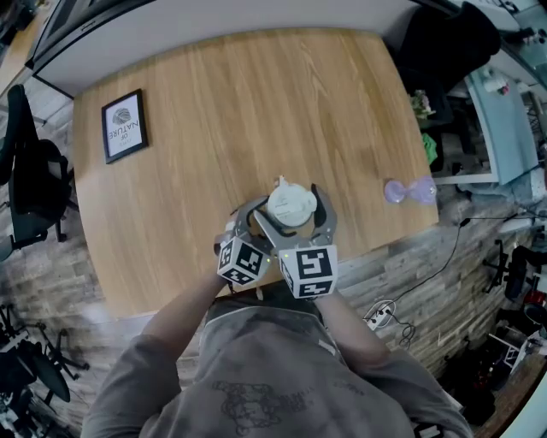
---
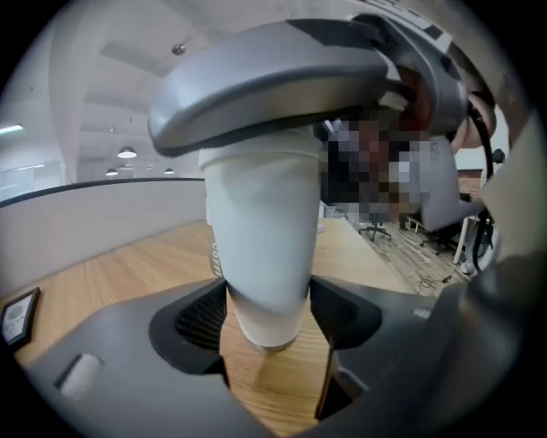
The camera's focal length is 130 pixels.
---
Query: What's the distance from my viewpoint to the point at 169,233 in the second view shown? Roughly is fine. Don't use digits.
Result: Forty-seven centimetres.
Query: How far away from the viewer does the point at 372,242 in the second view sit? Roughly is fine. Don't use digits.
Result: One hundred ninety-six centimetres.
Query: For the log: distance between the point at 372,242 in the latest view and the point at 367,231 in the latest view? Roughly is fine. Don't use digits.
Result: Fifty-two centimetres.
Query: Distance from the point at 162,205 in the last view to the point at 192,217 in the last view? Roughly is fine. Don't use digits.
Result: Twenty-one centimetres.
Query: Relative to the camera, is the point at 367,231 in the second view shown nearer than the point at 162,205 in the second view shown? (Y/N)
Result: N.
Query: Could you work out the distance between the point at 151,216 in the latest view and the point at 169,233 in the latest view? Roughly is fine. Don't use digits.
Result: Thirteen centimetres.
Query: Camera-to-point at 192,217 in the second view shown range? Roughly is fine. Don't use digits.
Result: Seventy-one centimetres.
